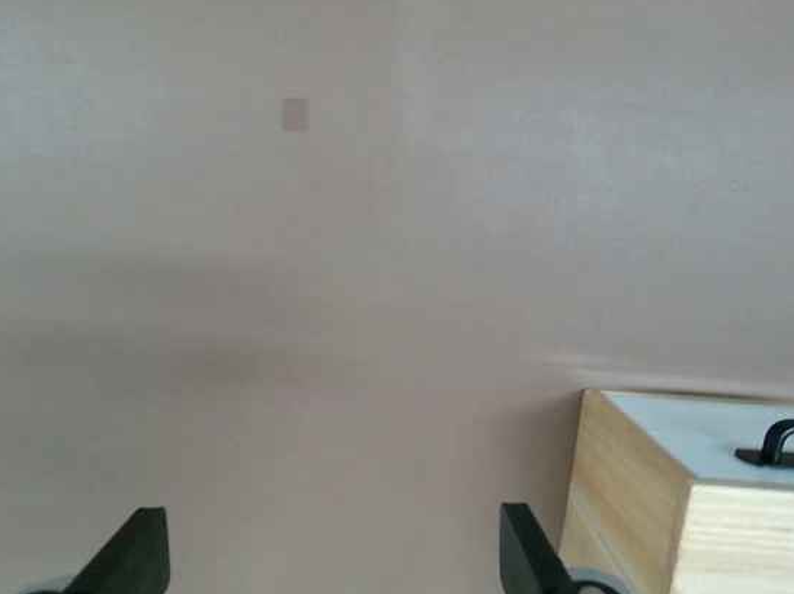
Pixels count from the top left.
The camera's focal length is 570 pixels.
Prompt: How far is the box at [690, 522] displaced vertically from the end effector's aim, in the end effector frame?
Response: down: 0.106 meters

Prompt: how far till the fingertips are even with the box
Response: 0.208 meters

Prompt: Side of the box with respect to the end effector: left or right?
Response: right

